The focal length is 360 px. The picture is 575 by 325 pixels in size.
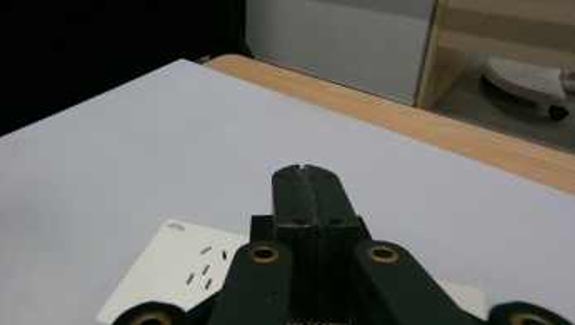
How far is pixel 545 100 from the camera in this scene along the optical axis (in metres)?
1.510

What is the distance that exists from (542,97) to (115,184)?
5.598ft

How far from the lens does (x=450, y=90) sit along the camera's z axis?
67.89 inches

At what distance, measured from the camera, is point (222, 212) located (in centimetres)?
30.2

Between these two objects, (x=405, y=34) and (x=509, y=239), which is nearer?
(x=509, y=239)

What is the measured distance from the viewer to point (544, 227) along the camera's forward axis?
0.282 m

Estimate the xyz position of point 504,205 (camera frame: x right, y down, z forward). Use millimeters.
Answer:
(176, 35, 301)

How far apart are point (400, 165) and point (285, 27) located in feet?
4.609

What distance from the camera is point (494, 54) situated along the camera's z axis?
127.4 cm

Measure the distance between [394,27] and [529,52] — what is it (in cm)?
44.6

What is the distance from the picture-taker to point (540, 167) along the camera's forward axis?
0.370m

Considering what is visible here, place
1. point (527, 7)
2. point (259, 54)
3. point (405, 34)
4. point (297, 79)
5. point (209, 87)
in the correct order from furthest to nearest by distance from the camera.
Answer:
point (259, 54) > point (405, 34) > point (527, 7) > point (297, 79) > point (209, 87)

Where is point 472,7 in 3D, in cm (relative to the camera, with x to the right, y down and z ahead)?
(61.1, -51.4, 123.4)

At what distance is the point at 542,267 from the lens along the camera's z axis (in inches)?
9.99

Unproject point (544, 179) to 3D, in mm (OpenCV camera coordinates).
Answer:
(244, 16, 354)

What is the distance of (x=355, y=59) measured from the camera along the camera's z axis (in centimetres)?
151.9

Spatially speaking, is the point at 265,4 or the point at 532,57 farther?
the point at 265,4

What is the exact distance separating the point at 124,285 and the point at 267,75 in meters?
0.400

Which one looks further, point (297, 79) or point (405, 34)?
point (405, 34)

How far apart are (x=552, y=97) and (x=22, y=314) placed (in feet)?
5.940

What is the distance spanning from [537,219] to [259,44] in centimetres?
159.6

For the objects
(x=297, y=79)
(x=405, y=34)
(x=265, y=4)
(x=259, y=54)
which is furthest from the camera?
(x=259, y=54)

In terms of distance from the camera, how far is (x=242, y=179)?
13.19 inches
